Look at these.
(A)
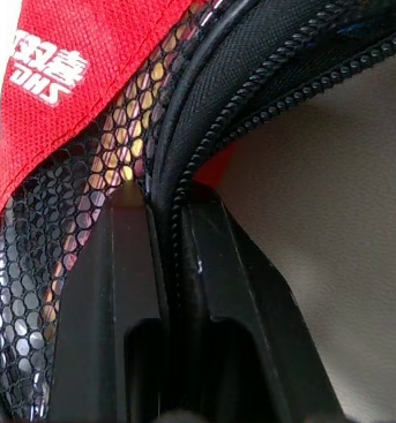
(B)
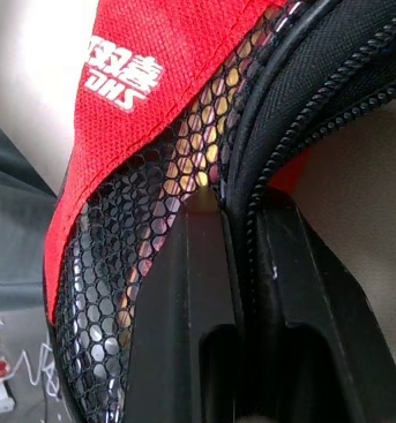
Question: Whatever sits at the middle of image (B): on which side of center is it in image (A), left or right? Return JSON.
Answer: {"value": "left"}

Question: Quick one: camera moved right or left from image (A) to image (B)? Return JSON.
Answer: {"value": "left"}

